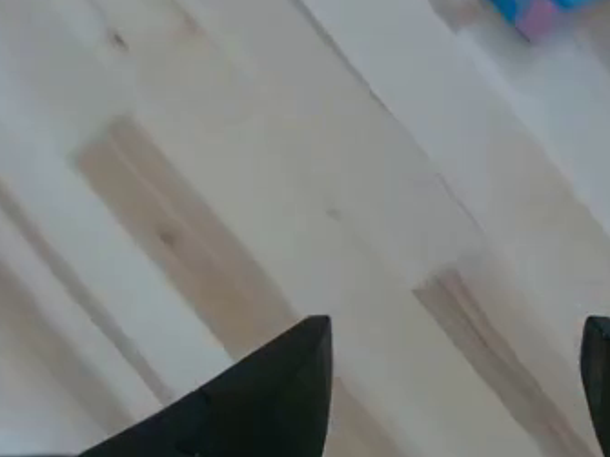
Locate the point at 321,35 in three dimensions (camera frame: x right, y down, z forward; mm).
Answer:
(9, -88, 273)

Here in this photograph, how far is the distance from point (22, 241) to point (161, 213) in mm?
73

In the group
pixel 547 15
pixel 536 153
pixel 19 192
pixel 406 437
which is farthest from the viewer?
pixel 19 192

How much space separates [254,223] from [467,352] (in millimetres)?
120

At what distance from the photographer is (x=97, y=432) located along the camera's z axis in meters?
0.32

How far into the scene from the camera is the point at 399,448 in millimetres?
289

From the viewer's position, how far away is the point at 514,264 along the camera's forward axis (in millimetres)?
265

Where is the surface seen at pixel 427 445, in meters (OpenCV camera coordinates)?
(0.061, 0.109, 0.285)

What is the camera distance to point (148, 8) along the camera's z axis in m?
0.29

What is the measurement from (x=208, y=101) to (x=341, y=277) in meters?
0.10

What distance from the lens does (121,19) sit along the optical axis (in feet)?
0.96

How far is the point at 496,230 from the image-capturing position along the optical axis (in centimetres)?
26.5

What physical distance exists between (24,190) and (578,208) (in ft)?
0.88

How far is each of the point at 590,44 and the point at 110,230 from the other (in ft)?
0.80

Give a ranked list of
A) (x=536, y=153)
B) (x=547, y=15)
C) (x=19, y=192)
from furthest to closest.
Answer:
(x=19, y=192), (x=536, y=153), (x=547, y=15)

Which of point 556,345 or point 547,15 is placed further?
point 556,345

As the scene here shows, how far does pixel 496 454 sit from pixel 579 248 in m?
0.11

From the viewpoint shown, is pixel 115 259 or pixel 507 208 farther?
pixel 115 259

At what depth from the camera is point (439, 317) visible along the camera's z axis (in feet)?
0.91

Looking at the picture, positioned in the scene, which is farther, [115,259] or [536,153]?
[115,259]

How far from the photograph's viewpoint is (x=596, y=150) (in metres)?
0.25

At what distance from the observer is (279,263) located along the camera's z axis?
0.29 m

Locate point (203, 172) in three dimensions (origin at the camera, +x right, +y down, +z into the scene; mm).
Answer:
(-47, -27, 293)
